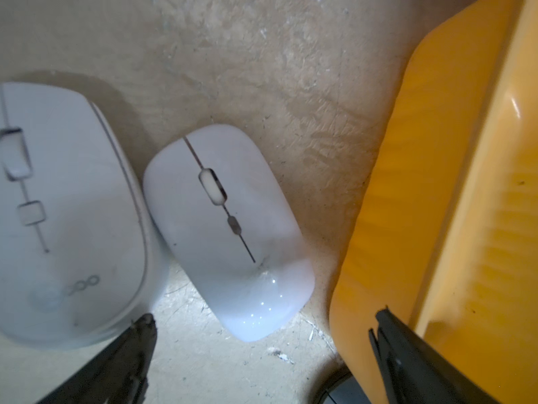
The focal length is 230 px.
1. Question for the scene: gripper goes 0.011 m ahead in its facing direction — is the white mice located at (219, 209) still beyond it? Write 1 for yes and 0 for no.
1
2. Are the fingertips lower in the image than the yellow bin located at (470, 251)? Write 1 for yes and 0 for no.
1.
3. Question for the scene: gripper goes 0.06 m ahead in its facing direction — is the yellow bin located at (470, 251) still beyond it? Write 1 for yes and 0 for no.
1
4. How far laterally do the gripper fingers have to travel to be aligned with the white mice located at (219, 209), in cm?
2.2 cm to the left.
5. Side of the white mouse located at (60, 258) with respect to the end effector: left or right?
I'm going with left.
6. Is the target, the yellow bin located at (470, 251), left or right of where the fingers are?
Right.
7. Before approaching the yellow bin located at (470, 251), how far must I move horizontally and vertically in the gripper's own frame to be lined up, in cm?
The gripper should go 18.2 cm to the right and 4.5 cm down.
